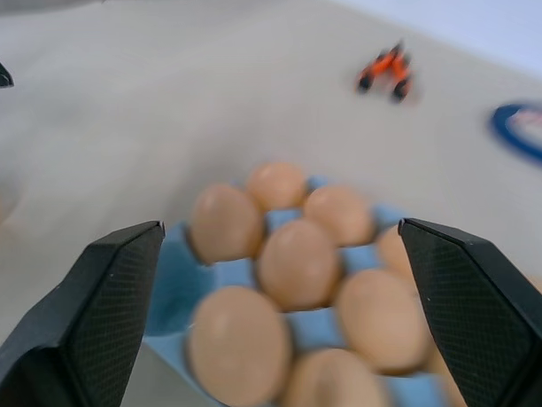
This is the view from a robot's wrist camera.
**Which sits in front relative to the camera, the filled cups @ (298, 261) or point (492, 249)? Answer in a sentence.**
Depth-wise, of the filled cups @ (298, 261) and point (492, 249), the nearer is point (492, 249).

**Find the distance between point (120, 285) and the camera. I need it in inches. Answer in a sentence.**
Looking through the camera, point (120, 285) is about 2.8 in away.

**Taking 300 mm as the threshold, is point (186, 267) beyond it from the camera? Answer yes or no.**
No.

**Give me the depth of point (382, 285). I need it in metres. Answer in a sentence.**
The z-distance from the camera to point (382, 285) is 0.149 m.

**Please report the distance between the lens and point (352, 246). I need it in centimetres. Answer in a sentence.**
Relative to the camera, point (352, 246) sits at a depth of 18.4 cm.

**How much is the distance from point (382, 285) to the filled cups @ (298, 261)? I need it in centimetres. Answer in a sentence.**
distance from point (382, 285) to the filled cups @ (298, 261) is roughly 3.8 cm

